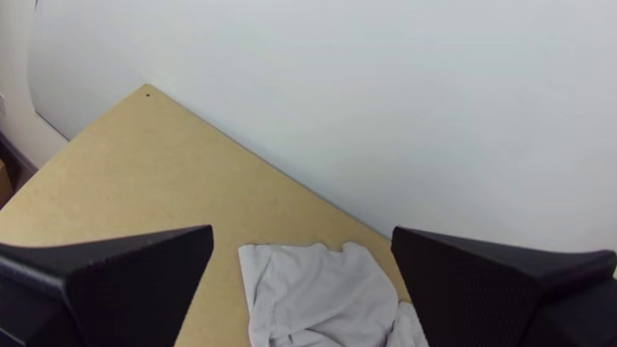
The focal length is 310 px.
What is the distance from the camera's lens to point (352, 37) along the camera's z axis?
1.254 feet

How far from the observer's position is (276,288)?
391 millimetres

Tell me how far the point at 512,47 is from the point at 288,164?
42.7cm

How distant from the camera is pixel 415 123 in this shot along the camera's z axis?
0.450m

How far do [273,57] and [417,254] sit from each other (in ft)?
1.296

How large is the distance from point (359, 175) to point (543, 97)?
35.4 centimetres

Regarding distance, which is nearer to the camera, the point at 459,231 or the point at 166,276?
the point at 166,276

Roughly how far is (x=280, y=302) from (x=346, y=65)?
338mm

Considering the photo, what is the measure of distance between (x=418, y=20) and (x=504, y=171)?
314 mm

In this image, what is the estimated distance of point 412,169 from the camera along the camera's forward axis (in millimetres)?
509

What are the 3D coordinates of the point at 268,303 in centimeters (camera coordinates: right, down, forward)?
(-5.1, 17.0, 36.9)

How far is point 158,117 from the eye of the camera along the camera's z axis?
0.456 metres

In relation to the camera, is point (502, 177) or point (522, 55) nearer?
point (522, 55)

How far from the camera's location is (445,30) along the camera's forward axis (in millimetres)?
346

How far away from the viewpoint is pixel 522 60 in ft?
1.114

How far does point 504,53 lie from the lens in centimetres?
34.2

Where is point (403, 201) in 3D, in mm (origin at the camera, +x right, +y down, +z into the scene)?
(182, 55, 561)

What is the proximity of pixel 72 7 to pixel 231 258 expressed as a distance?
22.67 inches

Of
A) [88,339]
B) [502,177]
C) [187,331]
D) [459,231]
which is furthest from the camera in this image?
[459,231]

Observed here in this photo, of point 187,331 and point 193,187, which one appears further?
point 193,187

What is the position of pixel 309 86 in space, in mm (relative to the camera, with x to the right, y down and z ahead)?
(2, -131, 444)

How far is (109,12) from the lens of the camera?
40.2 centimetres

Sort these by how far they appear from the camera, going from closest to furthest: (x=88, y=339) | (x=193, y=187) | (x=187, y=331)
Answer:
(x=88, y=339)
(x=187, y=331)
(x=193, y=187)
